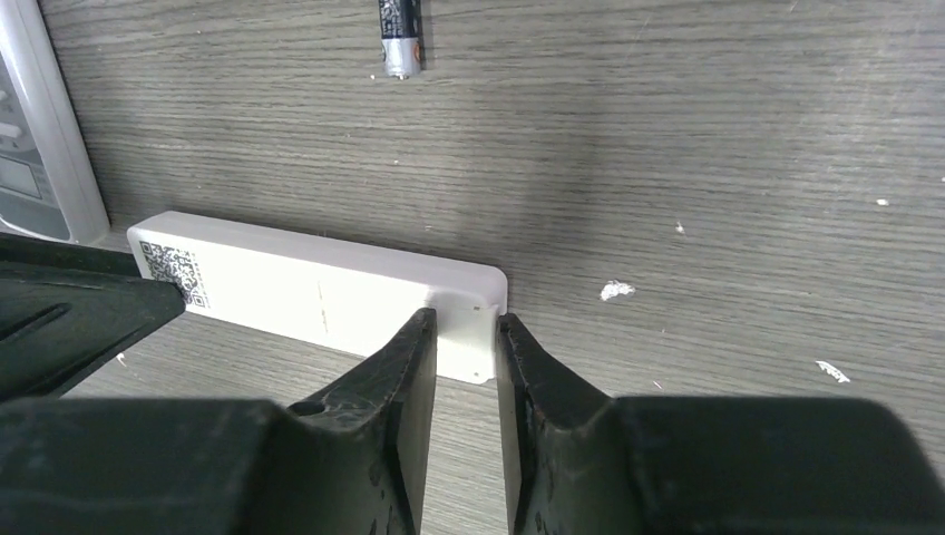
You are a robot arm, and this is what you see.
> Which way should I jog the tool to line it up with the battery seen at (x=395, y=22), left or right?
left
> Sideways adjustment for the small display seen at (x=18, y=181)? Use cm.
left by 18.7 centimetres
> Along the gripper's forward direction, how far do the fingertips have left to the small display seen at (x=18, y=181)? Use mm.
~72 millimetres
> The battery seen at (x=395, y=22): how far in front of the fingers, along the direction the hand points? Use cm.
~4.8 centimetres
